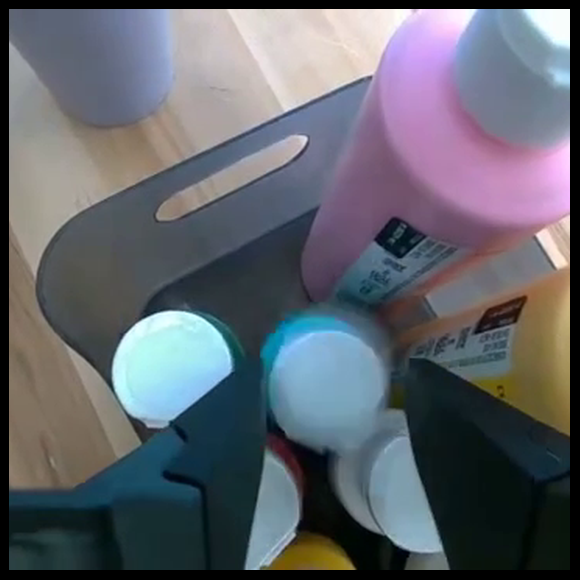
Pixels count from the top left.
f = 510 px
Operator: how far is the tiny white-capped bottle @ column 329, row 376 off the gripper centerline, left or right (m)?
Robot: Left by 0.003 m.
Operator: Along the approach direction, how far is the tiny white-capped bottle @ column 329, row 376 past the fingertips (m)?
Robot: 0.005 m.
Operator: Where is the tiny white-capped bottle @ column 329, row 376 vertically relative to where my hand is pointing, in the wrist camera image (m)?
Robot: Down by 0.003 m.
